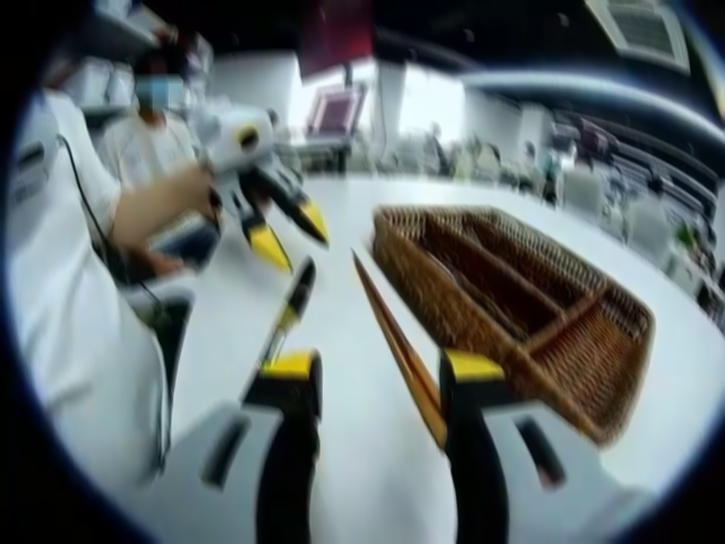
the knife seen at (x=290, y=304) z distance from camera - 21 centimetres.
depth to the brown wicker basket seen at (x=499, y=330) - 13 centimetres.
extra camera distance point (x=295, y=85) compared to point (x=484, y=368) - 253 centimetres.
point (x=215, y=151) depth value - 18 centimetres.
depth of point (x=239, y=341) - 16 centimetres.
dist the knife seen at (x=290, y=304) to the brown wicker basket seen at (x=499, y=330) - 18 centimetres.
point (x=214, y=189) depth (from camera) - 21 centimetres.
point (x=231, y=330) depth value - 17 centimetres.
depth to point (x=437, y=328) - 19 centimetres.
